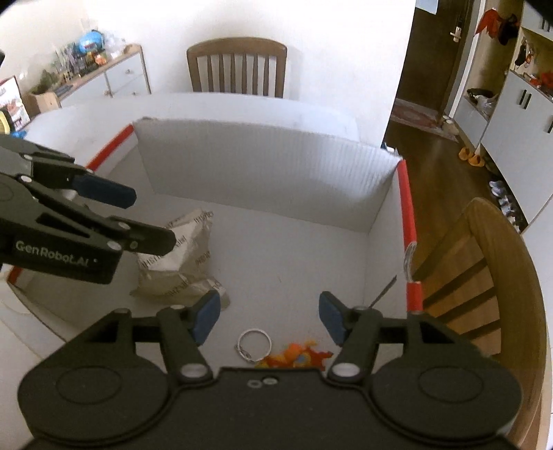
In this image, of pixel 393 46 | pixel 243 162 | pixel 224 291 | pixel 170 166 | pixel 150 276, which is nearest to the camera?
pixel 150 276

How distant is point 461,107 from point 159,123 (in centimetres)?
292.4

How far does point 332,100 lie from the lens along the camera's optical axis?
1097 mm

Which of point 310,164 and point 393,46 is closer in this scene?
point 310,164

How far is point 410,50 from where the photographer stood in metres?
1.775

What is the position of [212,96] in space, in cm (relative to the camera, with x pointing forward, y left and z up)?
(50.2, 12.9, 31.1)

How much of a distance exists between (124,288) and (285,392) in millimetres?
241

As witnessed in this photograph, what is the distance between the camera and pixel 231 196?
289 mm

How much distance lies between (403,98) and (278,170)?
281.4 centimetres

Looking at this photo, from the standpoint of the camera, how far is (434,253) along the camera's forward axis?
441 millimetres

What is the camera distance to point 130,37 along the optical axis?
896mm

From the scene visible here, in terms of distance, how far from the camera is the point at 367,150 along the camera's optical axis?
203mm

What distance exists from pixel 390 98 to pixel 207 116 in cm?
99.1

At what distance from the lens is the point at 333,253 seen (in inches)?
10.41

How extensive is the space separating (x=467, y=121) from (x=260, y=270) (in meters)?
2.768

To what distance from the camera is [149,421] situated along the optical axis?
37 mm

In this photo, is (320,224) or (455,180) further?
(455,180)

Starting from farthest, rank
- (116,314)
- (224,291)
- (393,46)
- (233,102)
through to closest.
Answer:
(393,46) > (233,102) > (224,291) > (116,314)

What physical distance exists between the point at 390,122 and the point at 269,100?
1.996m

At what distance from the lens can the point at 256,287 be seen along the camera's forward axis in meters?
0.241

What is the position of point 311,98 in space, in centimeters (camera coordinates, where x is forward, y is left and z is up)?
(110.7, -19.7, 66.4)

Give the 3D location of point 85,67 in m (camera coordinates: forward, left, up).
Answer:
(0.777, 0.874, 0.796)

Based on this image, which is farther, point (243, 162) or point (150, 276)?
point (243, 162)
